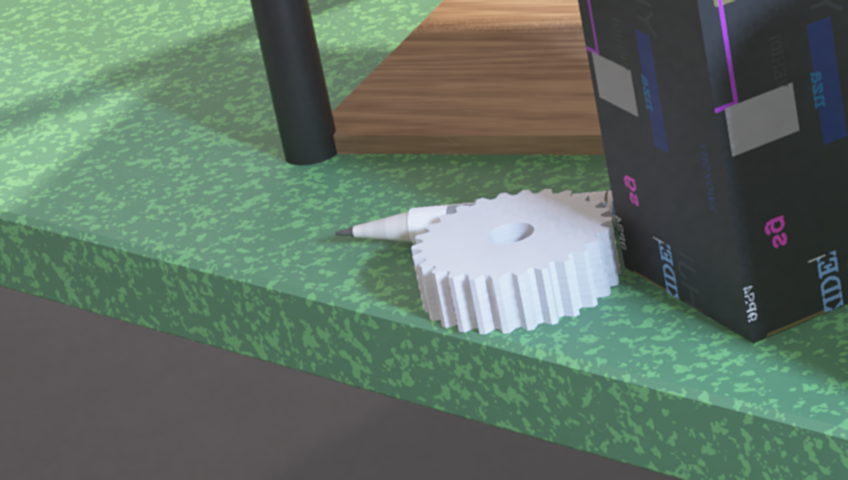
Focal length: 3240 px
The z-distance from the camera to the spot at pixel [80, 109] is 111.0 cm.
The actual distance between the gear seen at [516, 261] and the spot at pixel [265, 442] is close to 130.2 cm.
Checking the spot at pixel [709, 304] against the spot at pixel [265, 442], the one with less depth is the spot at pixel [709, 304].
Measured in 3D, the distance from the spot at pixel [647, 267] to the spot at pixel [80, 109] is 28.0 cm.
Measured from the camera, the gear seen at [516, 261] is 89.4 cm away.
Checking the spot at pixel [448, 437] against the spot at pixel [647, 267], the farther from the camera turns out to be the spot at pixel [448, 437].
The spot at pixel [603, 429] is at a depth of 87.4 cm.
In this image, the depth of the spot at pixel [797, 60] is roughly 83.9 cm.
